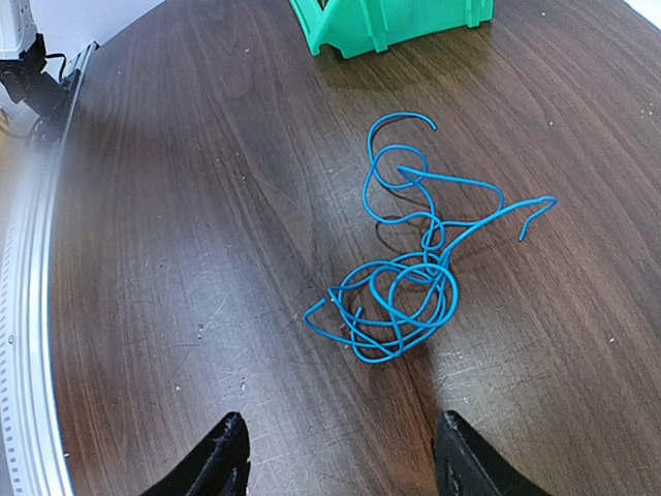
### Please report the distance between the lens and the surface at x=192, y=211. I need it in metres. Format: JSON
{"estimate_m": 0.252}

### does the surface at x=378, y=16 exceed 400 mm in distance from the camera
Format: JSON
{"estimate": false}

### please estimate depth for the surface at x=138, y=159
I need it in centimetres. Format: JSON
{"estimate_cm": 30.0}

